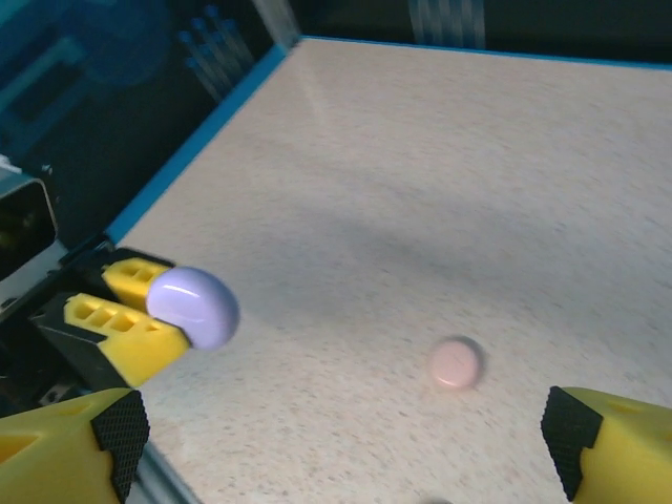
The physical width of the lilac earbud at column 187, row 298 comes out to 31 mm.
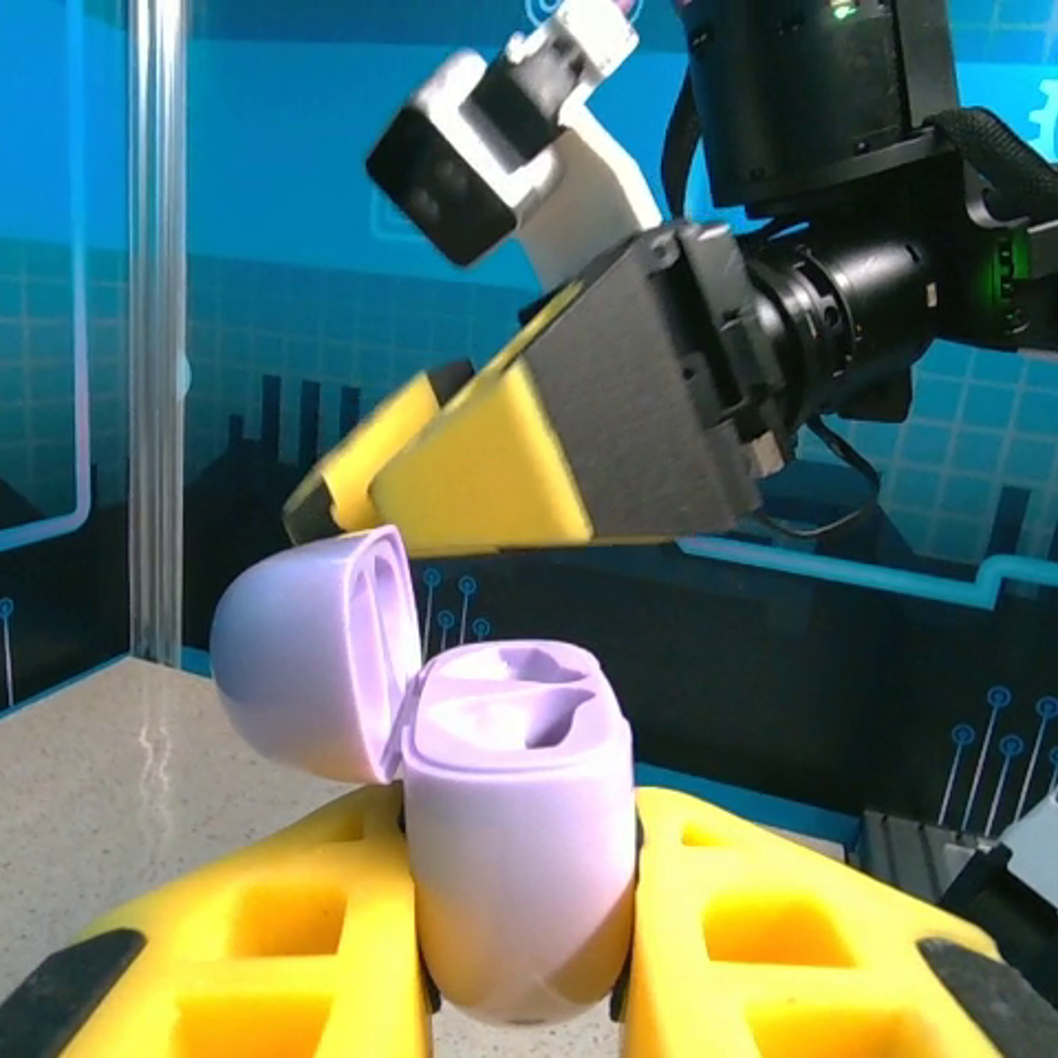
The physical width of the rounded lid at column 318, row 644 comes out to 21 mm.
